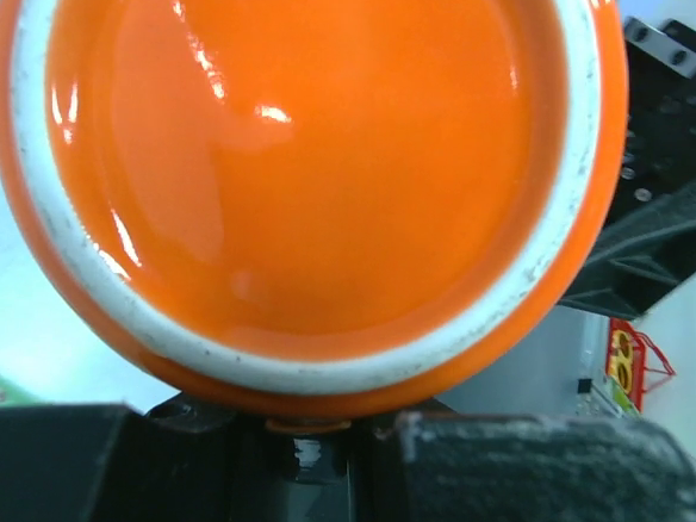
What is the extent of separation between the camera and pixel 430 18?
2.93 inches

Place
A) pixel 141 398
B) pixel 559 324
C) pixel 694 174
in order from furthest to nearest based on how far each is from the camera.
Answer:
pixel 559 324, pixel 141 398, pixel 694 174

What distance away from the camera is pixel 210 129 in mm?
74

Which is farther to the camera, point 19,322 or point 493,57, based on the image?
point 19,322

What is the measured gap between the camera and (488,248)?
74mm

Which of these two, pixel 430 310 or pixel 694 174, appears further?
pixel 694 174

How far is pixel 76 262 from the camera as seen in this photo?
7.0 cm

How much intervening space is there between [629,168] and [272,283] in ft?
0.672

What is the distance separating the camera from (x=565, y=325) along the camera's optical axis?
3.014 ft

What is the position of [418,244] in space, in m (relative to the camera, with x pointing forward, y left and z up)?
(0.074, -0.011, 0.003)

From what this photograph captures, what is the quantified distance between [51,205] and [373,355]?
5.4cm

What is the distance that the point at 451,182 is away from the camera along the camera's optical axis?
0.074 meters

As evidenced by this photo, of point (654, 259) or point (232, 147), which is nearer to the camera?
point (232, 147)

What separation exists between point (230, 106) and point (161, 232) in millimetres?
23

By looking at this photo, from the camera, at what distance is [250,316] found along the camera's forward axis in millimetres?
74

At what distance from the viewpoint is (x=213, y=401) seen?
73 mm

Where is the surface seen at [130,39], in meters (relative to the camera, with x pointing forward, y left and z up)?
(0.075, 0.036, 0.036)

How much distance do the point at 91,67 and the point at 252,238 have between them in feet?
0.126

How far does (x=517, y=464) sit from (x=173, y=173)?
65 mm

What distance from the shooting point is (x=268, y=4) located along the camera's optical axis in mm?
75

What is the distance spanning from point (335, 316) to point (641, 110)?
0.205 meters

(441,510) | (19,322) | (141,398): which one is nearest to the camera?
(441,510)

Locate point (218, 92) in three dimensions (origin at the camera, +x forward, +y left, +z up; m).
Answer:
(0.075, 0.021, 0.027)
